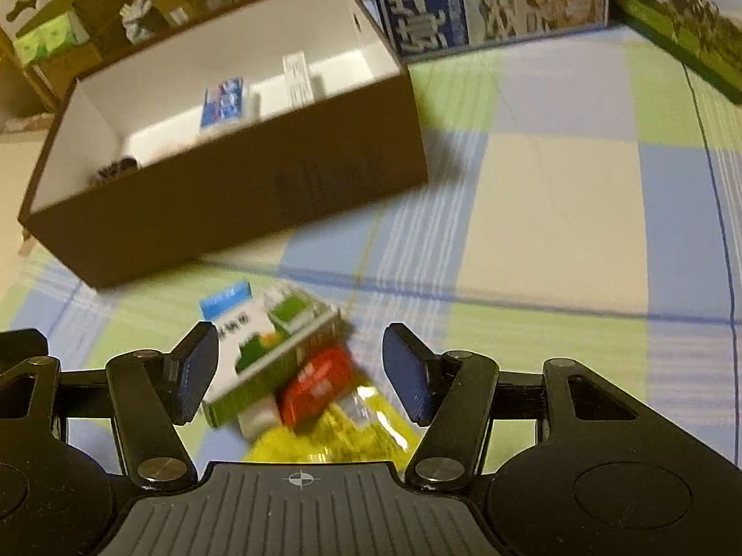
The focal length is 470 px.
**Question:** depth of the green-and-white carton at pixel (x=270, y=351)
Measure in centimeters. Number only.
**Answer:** 28.6

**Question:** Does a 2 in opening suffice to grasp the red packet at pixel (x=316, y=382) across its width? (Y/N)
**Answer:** Y

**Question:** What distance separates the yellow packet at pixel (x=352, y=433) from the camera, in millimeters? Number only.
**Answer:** 275

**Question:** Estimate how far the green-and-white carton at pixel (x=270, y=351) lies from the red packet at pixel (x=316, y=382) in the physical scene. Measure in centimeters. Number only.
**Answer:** 3.5

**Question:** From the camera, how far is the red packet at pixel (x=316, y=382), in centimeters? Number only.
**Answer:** 28.3

